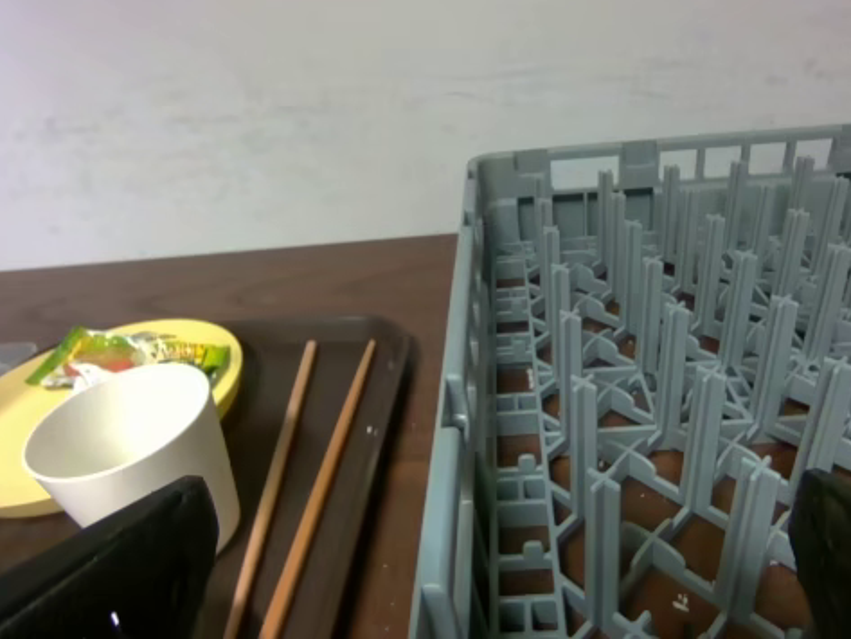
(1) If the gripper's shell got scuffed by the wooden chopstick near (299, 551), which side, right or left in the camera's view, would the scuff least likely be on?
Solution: right
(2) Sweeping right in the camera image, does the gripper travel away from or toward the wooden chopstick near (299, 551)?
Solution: away from
